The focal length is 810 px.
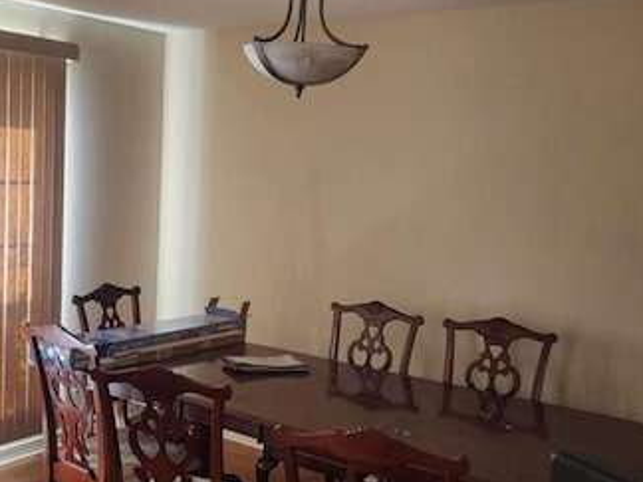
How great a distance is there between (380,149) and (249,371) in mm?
1333

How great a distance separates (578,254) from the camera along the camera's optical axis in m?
3.34

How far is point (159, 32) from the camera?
440 cm

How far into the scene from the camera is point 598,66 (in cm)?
327

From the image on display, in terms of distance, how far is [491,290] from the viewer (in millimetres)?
3545

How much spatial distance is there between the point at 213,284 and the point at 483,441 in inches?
88.2

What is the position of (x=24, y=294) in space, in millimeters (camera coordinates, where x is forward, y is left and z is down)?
(3690, 1406, 255)

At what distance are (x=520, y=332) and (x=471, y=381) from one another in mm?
312

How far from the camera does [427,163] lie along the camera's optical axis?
12.0ft

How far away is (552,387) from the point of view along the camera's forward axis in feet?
11.2

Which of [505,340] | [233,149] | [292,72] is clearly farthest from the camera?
[233,149]

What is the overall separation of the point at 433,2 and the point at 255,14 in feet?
2.80

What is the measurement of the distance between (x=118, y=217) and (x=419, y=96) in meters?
1.72

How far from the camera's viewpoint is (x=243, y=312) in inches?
138

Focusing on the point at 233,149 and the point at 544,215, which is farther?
the point at 233,149

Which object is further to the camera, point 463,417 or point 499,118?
point 499,118

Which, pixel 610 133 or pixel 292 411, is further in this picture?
pixel 610 133

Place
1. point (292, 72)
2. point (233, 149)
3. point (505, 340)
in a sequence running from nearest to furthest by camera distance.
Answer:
point (292, 72) → point (505, 340) → point (233, 149)

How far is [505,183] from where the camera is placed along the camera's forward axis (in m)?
3.48

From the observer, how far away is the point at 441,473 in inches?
69.1

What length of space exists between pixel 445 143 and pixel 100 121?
1.76 m

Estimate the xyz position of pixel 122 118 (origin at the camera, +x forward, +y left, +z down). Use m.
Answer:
(4.22, 1.07, -0.66)

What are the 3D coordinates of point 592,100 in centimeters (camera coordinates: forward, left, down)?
(328, -104, -55)
